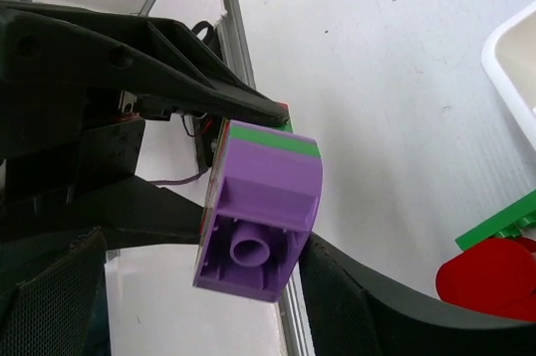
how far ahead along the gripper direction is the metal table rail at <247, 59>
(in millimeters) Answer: ~381 millimeters
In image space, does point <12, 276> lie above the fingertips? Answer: no
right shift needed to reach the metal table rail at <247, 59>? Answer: yes
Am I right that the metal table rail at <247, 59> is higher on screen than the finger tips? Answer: yes
